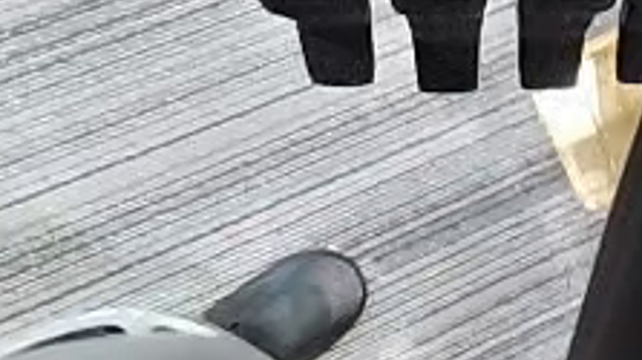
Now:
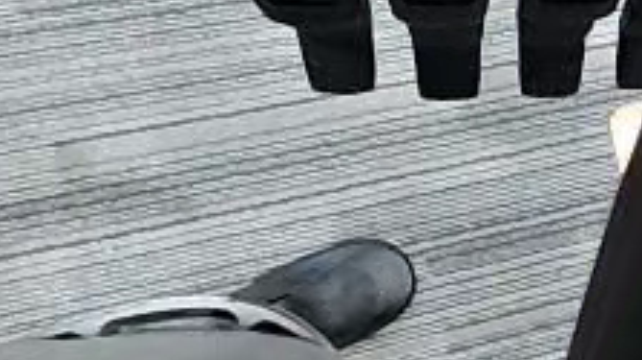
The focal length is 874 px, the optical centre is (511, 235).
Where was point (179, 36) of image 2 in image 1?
[70, 85]
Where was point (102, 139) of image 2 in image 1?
[13, 207]
